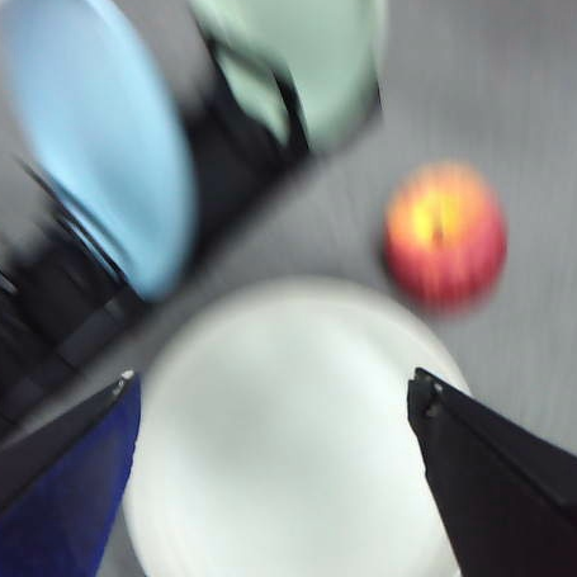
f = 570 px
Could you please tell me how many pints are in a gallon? There are eight pints in a gallon.
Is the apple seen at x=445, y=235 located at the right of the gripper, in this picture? yes
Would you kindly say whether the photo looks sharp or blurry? The photo looks blurry, with objects such as the fruit and dishes smeared and soft-edged.
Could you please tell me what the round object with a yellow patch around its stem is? It is an apple.
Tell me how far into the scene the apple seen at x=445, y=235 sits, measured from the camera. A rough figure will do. Roughly 34 cm.
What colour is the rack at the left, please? Black.
